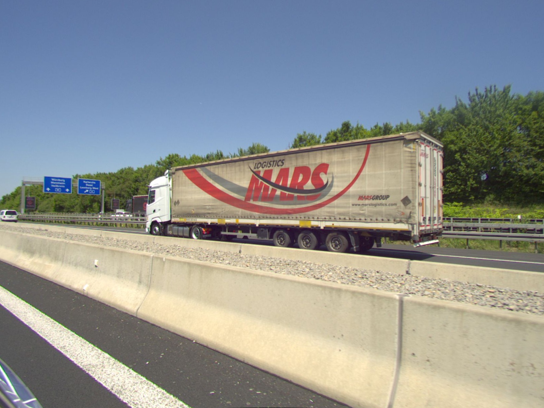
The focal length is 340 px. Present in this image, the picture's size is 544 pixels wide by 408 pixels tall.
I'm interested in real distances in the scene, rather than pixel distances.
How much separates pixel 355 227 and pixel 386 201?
4.56ft

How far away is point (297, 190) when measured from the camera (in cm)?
1343

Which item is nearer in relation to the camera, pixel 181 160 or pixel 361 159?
pixel 361 159

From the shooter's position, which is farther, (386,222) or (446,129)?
(446,129)

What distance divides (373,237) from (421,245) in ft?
6.07

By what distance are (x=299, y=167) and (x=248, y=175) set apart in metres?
2.86

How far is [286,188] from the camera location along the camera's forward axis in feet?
45.4

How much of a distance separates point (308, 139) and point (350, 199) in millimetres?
43716

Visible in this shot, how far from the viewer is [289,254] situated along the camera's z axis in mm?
13084

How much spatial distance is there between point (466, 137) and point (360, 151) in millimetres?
3264

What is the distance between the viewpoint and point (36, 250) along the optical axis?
8.14m

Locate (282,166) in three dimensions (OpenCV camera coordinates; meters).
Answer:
(0.43, -1.51, 13.92)

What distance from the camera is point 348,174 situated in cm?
1199

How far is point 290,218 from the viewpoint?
1358cm

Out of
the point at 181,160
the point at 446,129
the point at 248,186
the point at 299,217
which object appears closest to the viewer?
the point at 299,217

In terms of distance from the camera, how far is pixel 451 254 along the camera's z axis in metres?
13.1

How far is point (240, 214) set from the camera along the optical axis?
608 inches

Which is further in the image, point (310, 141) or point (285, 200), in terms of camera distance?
point (310, 141)

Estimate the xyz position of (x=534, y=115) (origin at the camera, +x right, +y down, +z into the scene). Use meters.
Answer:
(25.49, -8.37, 32.91)

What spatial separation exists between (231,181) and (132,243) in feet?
22.6

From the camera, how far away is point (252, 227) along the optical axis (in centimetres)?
1498

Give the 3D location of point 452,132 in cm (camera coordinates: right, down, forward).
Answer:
(2198, -846, 4140)

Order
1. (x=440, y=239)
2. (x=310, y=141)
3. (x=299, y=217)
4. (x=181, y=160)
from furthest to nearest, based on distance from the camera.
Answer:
(x=181, y=160) > (x=310, y=141) > (x=299, y=217) > (x=440, y=239)
